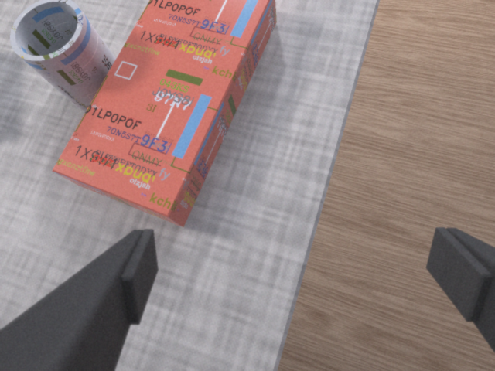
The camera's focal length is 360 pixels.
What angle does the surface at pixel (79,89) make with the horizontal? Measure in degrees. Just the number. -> 89
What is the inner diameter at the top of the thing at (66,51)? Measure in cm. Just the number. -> 4
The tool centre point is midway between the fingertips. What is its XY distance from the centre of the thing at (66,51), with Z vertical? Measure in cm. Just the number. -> 18
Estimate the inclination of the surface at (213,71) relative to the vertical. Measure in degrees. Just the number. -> 90
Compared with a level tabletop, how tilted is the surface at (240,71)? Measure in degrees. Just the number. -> 89
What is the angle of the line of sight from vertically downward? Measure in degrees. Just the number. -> 19
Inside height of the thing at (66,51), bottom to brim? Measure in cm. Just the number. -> 5
